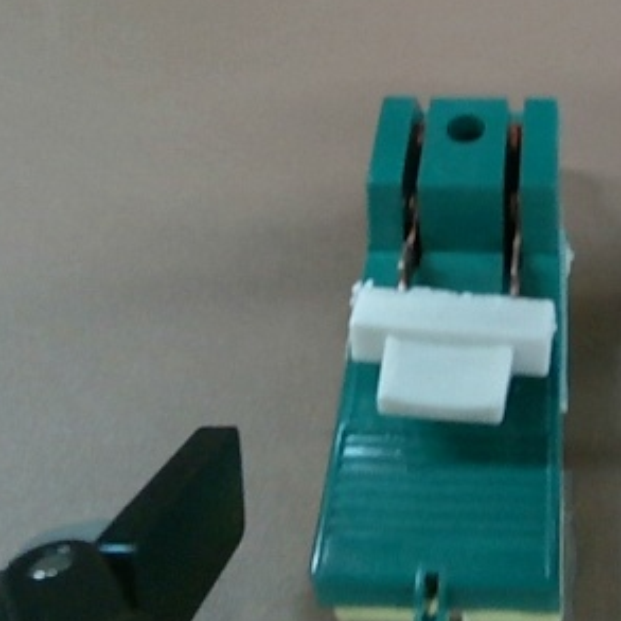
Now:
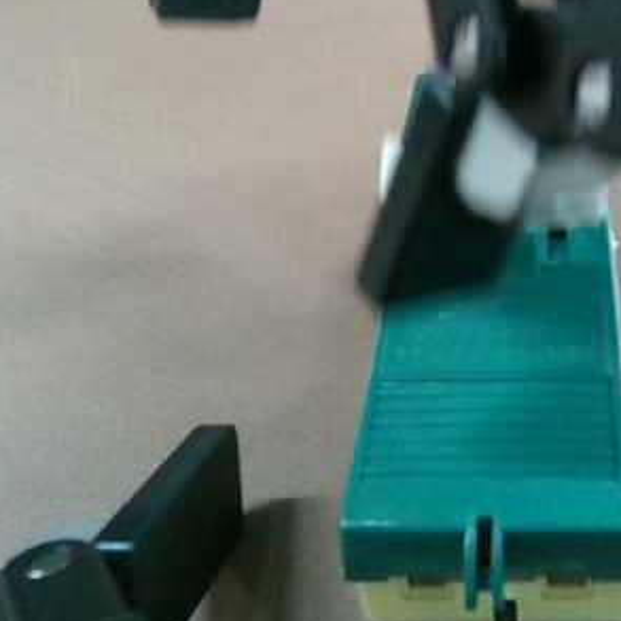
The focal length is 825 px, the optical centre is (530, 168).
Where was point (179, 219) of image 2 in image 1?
[164, 199]
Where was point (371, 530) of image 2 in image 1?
[336, 576]
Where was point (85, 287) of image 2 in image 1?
[81, 275]
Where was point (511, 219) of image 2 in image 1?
moved
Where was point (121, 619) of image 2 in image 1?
on the gripper
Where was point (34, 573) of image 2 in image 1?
on the gripper
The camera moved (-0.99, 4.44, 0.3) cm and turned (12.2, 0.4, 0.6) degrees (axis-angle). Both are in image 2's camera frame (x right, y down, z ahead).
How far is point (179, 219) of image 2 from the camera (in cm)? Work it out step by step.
In image 1: (164, 199)
Lens distortion: small
Without the rotation = (164, 199) rotated by (-12.2, -0.4, -0.6) degrees = (146, 384)
Shift in y = 384 - 219 = 165 px
Pixels from centre = 384 - 168 = 216 px
Depth = (focal length * move down - pixels from centre * move ahead) / shift = (825 * 4.44 - 216 * 0.3) / 165 = (3663 - 64.8) / 165 = 3598.2 / 165 = 21.8 cm
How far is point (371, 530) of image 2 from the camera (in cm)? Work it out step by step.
In image 1: (336, 576)
Lens distortion: small
Without the rotation = (336, 576) rotated by (-12.2, -0.4, -0.6) degrees = (307, 828)
Shift in y = 828 - 530 = 298 px
Pixels from centre = 828 - 168 = 660 px
Depth = (focal length * move down - pixels from centre * move ahead) / shift = (825 * 4.44 - 660 * 0.3) / 298 = (3663 - 198) / 298 = 3465 / 298 = 11.6 cm
